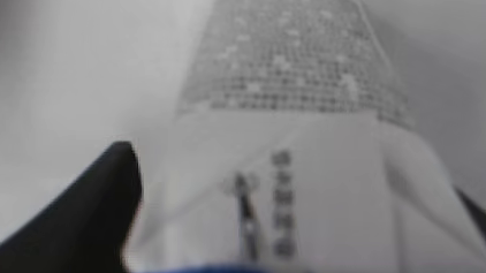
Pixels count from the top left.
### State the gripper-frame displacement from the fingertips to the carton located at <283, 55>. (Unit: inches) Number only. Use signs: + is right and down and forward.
[+0.1, -1.6, -0.9]

